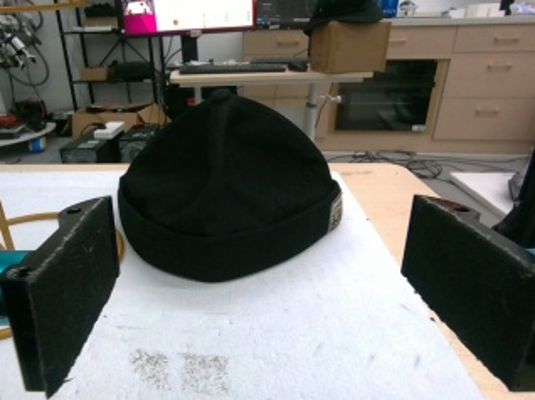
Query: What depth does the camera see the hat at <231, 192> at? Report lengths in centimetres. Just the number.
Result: 27.3
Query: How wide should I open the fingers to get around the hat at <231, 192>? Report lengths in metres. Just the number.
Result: 0.172
